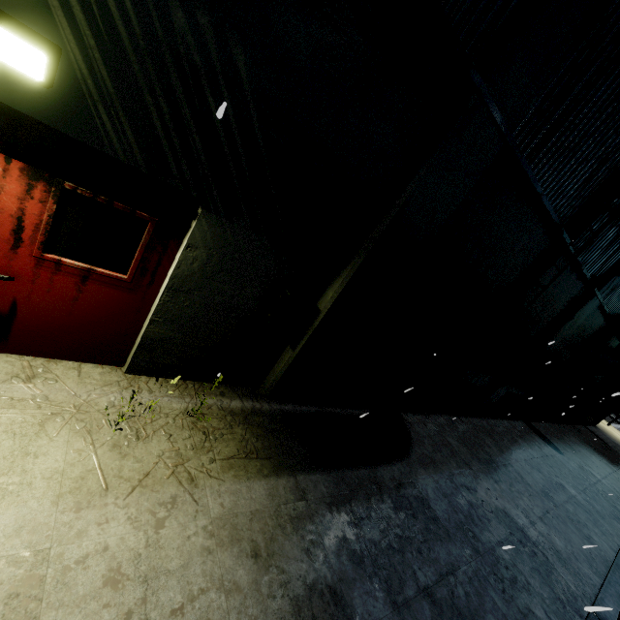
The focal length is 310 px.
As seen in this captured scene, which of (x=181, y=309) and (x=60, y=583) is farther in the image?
(x=181, y=309)

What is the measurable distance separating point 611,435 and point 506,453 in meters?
27.2

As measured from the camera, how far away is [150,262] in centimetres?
333

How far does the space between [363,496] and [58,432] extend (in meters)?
3.80

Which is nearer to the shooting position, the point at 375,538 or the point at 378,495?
the point at 375,538

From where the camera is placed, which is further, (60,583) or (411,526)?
(411,526)

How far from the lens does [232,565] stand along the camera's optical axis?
2822 millimetres

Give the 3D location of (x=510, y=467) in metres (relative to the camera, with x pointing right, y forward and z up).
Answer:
(5.35, 8.29, -4.21)

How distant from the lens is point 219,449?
3736 mm

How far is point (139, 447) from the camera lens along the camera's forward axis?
10.6 feet

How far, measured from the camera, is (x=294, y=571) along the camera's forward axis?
3.08m

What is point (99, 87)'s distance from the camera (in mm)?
2324

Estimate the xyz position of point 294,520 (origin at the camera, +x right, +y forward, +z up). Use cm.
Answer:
(-17, 353, -240)

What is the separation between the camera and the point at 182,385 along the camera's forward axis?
4.25 metres

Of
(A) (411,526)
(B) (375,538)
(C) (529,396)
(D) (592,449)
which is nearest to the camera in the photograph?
(B) (375,538)

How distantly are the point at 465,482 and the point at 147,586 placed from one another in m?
6.09

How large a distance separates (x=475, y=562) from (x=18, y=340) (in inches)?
260

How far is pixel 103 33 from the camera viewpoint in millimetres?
2176

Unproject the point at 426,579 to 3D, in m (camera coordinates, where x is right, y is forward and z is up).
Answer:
(1.46, 3.87, -3.37)

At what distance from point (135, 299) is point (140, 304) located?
9 centimetres

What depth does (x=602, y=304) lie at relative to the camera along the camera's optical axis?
9.02 meters

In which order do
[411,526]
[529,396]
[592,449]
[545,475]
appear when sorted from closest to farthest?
[411,526]
[545,475]
[529,396]
[592,449]

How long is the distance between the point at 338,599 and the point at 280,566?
0.69 m
